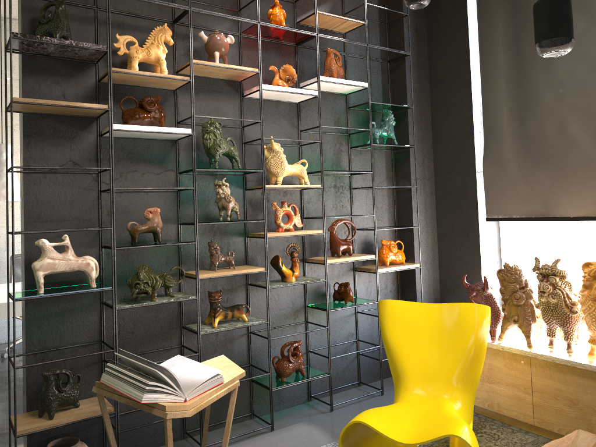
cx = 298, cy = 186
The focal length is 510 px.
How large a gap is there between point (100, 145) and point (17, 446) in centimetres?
175

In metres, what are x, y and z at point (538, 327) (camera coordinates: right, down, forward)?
(1.63, 0.96, 3.50)

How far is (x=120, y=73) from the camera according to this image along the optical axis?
2.96 meters

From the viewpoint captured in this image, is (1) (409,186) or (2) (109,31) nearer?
(2) (109,31)

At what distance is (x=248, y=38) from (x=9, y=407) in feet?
9.04

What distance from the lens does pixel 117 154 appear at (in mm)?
3190

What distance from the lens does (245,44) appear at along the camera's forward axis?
376 cm

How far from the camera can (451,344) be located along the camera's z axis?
288cm

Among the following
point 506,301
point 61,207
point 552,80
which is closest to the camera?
point 61,207

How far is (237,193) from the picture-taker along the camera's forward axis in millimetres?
3651

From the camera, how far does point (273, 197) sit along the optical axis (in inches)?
150

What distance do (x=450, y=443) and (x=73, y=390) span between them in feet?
6.94

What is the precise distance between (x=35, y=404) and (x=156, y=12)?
8.11 ft

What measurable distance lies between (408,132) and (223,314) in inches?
87.4

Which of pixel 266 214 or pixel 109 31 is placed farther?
pixel 266 214

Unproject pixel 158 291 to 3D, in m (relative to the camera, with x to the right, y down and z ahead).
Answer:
(-0.89, 0.67, 3.28)

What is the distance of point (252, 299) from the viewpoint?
3.67 m

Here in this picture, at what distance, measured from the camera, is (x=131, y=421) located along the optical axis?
10.3ft

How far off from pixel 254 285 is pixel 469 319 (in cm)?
146

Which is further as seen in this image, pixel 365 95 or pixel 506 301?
pixel 365 95

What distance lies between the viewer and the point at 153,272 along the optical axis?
3106mm

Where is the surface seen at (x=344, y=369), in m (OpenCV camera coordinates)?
(0.37, 1.46, 4.10)

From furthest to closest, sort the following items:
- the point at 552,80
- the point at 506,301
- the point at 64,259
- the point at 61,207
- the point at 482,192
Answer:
the point at 482,192 > the point at 552,80 > the point at 506,301 > the point at 61,207 > the point at 64,259
